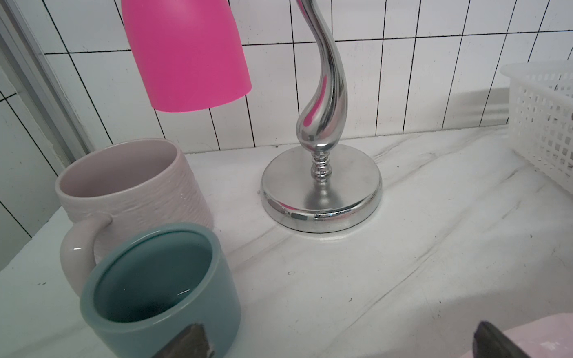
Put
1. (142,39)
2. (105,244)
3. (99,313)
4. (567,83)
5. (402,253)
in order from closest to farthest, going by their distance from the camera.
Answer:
1. (99,313)
2. (142,39)
3. (105,244)
4. (402,253)
5. (567,83)

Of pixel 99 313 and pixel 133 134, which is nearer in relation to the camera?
pixel 99 313

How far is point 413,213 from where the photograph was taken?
281 mm

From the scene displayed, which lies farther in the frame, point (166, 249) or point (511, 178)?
point (511, 178)

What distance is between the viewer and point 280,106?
0.431 meters

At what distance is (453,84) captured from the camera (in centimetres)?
41.0

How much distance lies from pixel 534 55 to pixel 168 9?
0.520 m

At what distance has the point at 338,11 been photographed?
36.4cm

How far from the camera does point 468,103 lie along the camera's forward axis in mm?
425

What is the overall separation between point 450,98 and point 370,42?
0.168 meters

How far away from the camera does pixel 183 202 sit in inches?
10.24

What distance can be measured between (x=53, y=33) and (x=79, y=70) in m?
0.042

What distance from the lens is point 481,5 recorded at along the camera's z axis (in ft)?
1.159

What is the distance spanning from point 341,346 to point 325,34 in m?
0.232

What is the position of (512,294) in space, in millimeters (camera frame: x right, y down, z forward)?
(185, 89, 198)

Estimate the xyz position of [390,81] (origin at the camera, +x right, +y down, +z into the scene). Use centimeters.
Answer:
(16.5, -14.4, 41.0)

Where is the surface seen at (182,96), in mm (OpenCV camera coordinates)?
(-69, -54, 205)

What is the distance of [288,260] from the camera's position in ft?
0.831

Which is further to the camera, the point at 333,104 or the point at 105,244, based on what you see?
the point at 333,104

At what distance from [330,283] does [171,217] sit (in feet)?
0.473

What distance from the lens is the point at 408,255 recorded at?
9.49 inches

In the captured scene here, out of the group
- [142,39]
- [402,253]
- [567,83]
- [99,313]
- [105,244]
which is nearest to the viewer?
[99,313]

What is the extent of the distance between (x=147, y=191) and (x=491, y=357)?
22.7 centimetres
